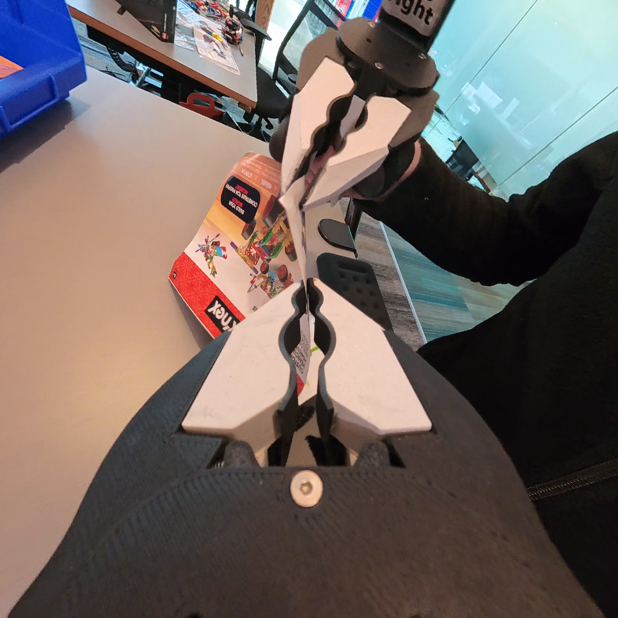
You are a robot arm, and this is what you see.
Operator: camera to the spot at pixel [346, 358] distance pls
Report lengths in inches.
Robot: 3.3
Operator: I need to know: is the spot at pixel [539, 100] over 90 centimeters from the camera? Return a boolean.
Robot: True
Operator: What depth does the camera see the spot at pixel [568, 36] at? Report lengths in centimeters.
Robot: 154.8
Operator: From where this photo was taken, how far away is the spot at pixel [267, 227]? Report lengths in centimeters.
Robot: 17.8
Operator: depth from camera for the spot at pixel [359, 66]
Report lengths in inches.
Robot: 6.5
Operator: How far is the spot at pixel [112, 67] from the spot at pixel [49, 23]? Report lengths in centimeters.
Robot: 243.7
